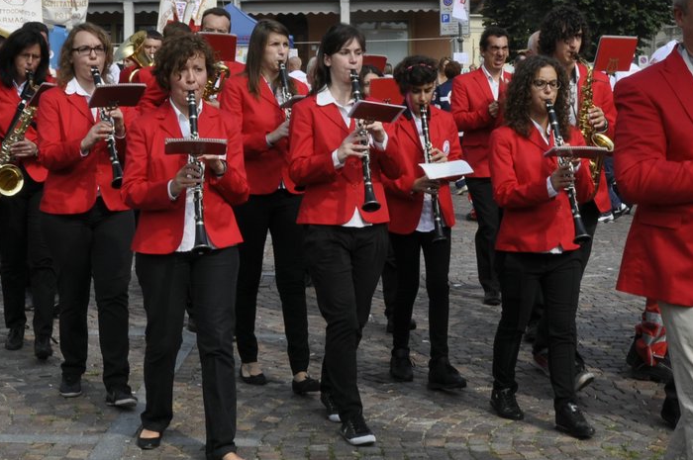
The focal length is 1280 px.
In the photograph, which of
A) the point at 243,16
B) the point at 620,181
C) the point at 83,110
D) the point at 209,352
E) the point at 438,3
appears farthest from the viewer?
the point at 438,3

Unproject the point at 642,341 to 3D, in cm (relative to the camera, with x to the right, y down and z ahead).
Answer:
(162, 61, 703)

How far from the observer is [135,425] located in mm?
6202

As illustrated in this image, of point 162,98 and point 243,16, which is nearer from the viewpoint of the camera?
point 162,98

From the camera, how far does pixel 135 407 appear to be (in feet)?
21.3

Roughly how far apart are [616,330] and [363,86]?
310cm

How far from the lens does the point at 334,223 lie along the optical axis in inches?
235

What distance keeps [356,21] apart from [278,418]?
43246 mm

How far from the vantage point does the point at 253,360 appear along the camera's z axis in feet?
23.6

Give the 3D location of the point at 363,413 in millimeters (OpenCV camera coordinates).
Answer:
(85, 881, 6257)

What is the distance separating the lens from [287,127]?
6.68 meters

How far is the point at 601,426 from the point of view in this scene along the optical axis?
241 inches

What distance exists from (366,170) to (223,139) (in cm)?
82

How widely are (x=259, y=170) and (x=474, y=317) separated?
8.63 feet

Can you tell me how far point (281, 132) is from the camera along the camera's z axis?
6644 mm

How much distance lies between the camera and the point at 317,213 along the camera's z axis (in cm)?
601

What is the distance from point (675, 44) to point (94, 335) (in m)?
5.14

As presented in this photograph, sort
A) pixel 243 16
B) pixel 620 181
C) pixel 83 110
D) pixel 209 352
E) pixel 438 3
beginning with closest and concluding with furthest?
pixel 620 181
pixel 209 352
pixel 83 110
pixel 243 16
pixel 438 3

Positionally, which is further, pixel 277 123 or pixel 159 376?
pixel 277 123

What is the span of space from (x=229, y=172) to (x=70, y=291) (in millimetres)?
1672

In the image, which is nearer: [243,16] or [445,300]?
[445,300]

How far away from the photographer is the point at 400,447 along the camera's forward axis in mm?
5807

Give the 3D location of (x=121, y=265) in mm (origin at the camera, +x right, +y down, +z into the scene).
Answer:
(-1146, 178, 6594)
